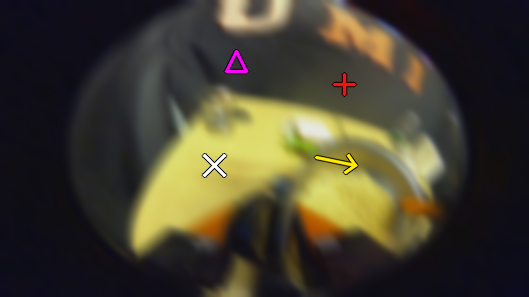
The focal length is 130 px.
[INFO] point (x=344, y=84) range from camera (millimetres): 355
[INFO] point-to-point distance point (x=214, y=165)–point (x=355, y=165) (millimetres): 273
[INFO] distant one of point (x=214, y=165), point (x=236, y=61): point (x=236, y=61)
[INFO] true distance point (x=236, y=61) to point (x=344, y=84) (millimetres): 417
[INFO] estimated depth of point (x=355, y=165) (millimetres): 200
